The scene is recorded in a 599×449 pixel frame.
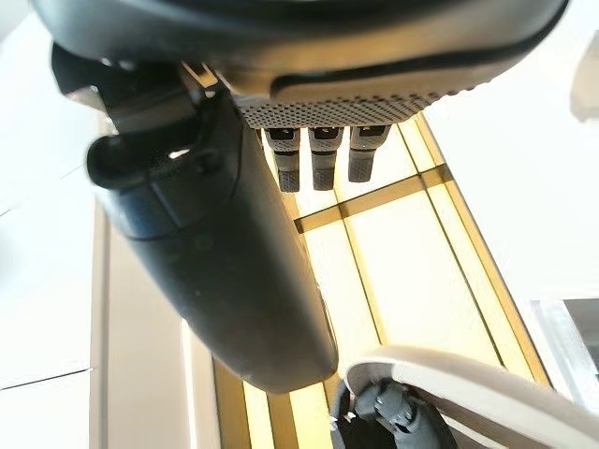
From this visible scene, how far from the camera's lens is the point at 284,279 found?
0.066 metres

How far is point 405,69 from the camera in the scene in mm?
50

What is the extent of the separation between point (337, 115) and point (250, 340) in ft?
0.218

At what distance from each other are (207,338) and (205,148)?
4.6 cm

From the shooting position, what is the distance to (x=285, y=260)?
65 mm

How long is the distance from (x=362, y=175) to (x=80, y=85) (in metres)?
0.169

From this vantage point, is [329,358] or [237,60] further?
[329,358]

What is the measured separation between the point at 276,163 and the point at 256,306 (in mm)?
108

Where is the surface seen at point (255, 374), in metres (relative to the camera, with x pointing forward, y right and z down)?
(0.084, -0.013, 0.042)

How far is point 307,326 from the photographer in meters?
0.079

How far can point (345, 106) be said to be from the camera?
7.3 centimetres

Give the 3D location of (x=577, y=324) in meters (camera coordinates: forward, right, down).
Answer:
(0.428, 0.423, 0.140)

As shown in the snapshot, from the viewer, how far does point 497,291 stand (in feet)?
2.256

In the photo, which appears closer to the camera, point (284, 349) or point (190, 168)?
point (190, 168)

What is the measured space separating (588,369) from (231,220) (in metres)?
0.618

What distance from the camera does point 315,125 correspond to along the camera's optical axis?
0.313ft

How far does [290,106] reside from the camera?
0.234 ft

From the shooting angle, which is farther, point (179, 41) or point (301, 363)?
point (301, 363)

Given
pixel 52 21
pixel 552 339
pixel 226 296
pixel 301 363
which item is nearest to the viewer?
pixel 52 21

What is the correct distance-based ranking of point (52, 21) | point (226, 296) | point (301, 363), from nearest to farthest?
point (52, 21)
point (226, 296)
point (301, 363)

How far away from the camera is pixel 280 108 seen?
7.3 cm

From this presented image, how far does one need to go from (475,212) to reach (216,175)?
0.740 m

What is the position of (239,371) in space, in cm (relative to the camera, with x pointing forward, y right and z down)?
(8.3, -1.8, 4.1)
